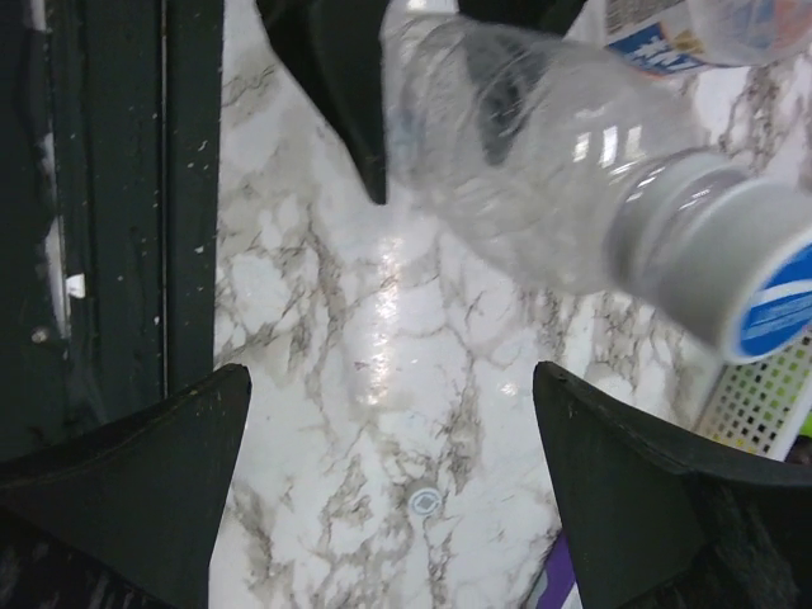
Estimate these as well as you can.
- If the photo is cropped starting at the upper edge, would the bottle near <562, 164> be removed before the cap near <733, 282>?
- yes
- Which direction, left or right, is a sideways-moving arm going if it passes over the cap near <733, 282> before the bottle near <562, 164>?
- left
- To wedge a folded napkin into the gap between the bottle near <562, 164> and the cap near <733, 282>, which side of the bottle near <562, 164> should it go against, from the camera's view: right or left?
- right
